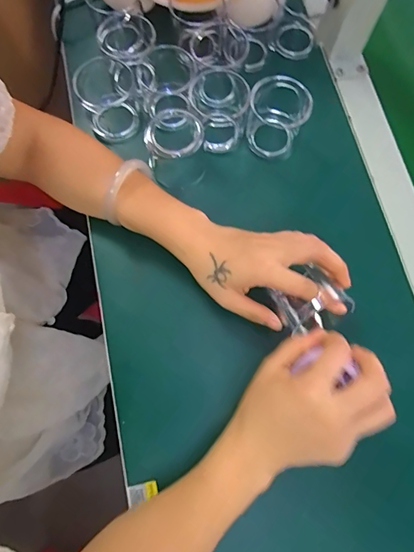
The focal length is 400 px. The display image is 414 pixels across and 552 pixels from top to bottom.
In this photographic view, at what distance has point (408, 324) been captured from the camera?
373mm

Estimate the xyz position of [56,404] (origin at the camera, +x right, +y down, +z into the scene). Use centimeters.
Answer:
(-16.9, 14.4, 44.5)

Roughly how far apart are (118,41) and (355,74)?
27.3 centimetres

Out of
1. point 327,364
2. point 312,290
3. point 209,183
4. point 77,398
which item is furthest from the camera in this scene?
point 77,398

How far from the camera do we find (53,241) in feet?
1.872

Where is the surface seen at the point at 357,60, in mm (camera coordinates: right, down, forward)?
(178, -255, 470)

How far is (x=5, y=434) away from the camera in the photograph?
1.313ft

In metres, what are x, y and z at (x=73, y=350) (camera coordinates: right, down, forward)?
(-0.162, 0.090, 0.479)

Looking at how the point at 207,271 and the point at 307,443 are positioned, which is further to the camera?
the point at 207,271

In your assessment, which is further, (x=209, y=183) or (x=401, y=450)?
(x=209, y=183)

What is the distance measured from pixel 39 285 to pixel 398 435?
42.3 centimetres

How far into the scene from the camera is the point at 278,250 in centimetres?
32.5

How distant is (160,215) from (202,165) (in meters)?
0.099

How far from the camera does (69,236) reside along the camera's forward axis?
586 millimetres

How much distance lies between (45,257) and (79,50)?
0.863 feet

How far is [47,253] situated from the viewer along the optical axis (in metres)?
0.551

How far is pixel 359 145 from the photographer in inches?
17.54

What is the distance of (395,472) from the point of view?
0.337 metres

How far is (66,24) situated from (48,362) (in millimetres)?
399

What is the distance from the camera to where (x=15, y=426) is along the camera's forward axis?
40.8 centimetres

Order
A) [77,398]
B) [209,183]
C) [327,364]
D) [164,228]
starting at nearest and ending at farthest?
[327,364], [164,228], [209,183], [77,398]

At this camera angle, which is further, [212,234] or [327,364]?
[212,234]

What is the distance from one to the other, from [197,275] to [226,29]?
0.948 ft
